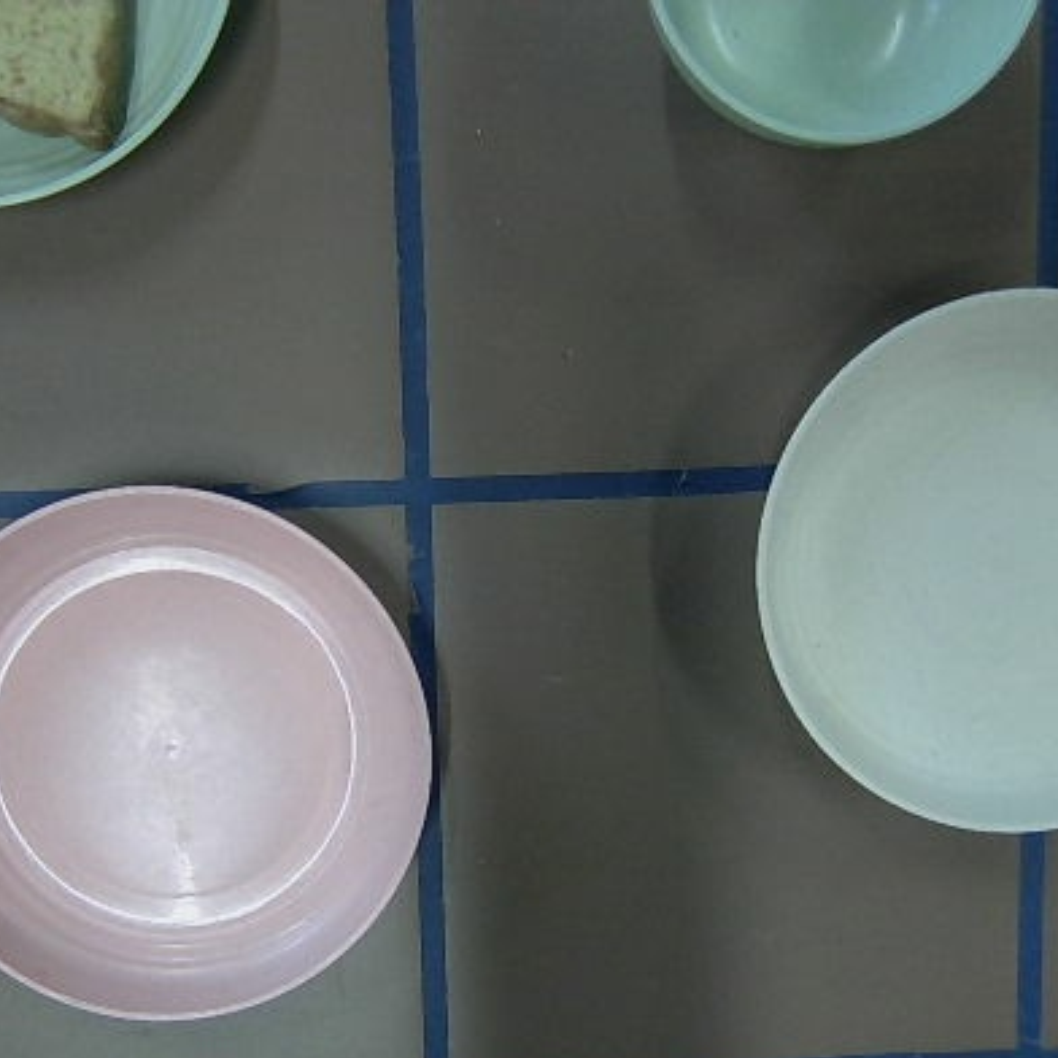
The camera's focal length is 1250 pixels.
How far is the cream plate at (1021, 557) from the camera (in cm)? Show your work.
True size ≈ 20.1 cm
Edge pixels: (1024, 290), (1024, 832)
Size in the image = 832 − 290 = 542 px
Depth = focal length × true size ÷ size in the image = 1250 × 20.1 ÷ 542 = 46.4 cm
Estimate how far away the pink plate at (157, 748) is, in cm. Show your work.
True size ≈ 20.9 cm
Edge pixels: (157, 487), (157, 1021)
Size in the image = 1021 − 487 = 534 px
Depth = focal length × true size ÷ size in the image = 1250 × 20.9 ÷ 534 = 48.9 cm
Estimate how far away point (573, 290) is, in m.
0.476
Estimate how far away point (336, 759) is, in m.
0.495
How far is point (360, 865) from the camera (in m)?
0.492
